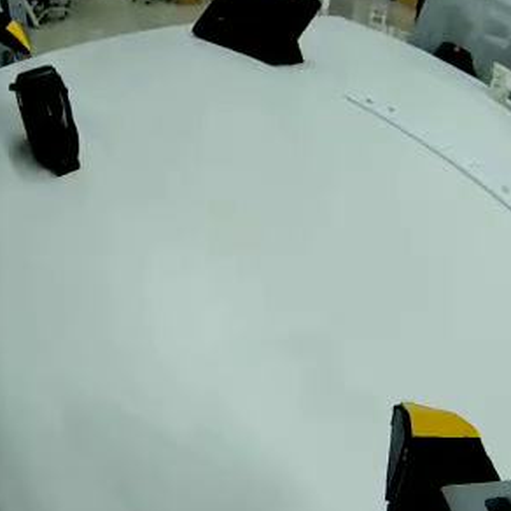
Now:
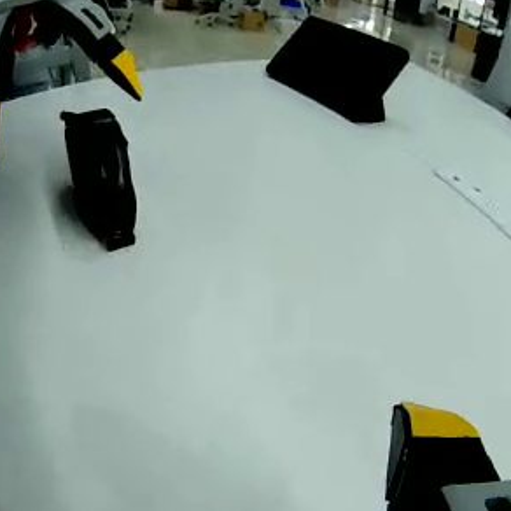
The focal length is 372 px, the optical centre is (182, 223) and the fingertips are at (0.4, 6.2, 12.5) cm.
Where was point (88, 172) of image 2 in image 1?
[37, 116]
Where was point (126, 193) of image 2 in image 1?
[70, 131]
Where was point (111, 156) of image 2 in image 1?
[55, 100]
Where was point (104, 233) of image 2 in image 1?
[53, 163]
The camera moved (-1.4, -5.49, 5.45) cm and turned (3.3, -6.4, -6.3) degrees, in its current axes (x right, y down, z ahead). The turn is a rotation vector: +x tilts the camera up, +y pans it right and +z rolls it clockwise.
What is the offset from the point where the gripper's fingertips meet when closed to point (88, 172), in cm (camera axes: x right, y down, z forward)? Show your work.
In image 1: (37, 116)
Lens distortion: too large to triangulate
Depth ≈ 29.1 cm
Right of the camera ≈ -7.6 cm
Down from the camera ≈ -4.1 cm
Offset = (right, down, depth) - fingertips = (-7.6, -4.1, 29.1) - (0.4, 6.2, 12.5) = (-8.0, -10.3, 16.6) cm
Would closing now pinch that exact spot? no
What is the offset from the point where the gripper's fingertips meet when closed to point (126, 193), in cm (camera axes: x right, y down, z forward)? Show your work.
In image 1: (70, 131)
Lens distortion: too large to triangulate
Depth ≈ 29.3 cm
Right of the camera = (x - centre x) × depth / focal length = (126 - 182) × 29.3 / 372 = -4.4 cm
Down from the camera = (y - centre y) × depth / focal length = (193 - 223) × 29.3 / 372 = -2.4 cm
Offset = (right, down, depth) - fingertips = (-4.4, -2.4, 29.3) - (0.4, 6.2, 12.5) = (-4.8, -8.6, 16.8) cm
Would closing now pinch that exact spot? no
